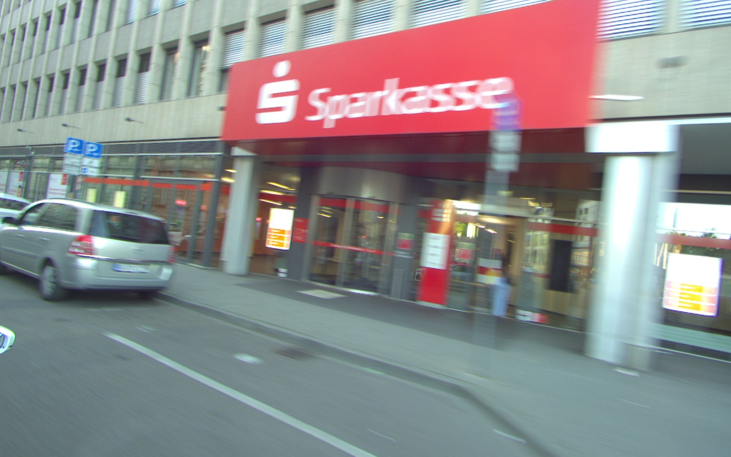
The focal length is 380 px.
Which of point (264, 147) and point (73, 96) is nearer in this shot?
point (264, 147)

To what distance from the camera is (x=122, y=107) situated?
14711 millimetres

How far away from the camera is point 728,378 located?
6.16m

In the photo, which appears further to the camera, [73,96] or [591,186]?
[73,96]

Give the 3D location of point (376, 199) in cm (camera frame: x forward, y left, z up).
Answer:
(1045, -25, 105)

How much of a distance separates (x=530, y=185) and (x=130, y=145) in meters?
14.1

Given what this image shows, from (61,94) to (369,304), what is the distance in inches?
764

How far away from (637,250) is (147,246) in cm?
821

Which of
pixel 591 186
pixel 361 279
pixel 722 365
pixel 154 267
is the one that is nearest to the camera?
pixel 154 267

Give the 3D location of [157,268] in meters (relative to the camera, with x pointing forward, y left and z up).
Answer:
(6.63, 3.71, -0.50)

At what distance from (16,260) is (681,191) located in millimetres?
13372

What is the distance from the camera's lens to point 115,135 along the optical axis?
14.7 m

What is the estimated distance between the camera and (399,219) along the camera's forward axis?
417 inches

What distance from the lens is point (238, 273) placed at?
11.0 m

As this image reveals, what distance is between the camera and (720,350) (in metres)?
7.94

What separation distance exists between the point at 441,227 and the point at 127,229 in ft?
22.7

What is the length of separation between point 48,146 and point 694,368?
2481cm

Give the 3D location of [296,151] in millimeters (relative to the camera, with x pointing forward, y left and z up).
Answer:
(9496, 1791, 2122)

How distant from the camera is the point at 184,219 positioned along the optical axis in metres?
15.9

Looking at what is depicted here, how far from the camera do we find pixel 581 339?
7965mm

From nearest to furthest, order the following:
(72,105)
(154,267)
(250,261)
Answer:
(154,267) → (250,261) → (72,105)

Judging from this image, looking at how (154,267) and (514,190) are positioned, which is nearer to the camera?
(154,267)

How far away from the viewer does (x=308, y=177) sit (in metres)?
11.5
